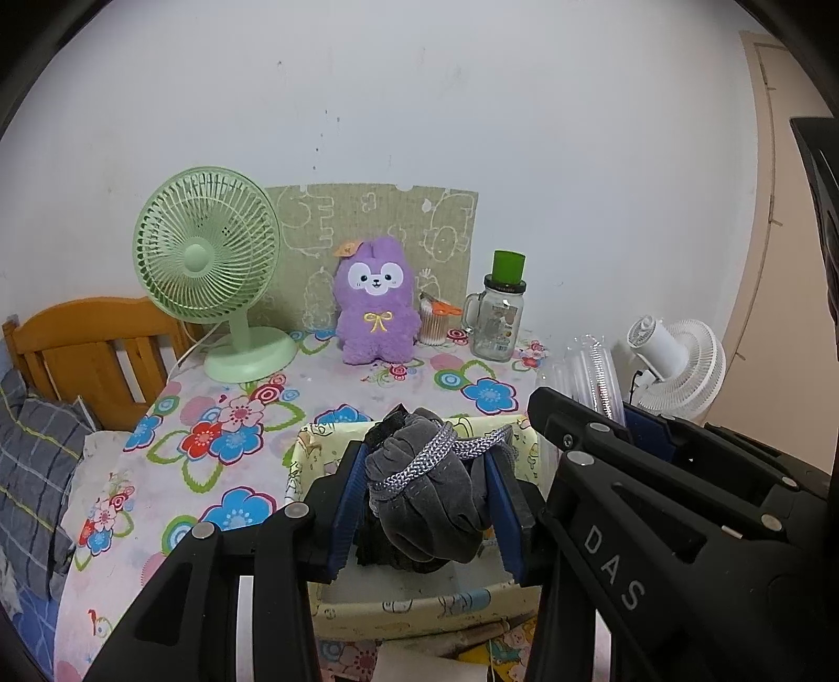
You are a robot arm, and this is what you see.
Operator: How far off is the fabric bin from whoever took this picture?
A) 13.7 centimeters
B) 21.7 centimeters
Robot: A)
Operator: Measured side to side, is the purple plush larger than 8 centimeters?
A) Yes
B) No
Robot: A)
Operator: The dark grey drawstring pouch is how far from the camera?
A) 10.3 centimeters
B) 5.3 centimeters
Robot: A)
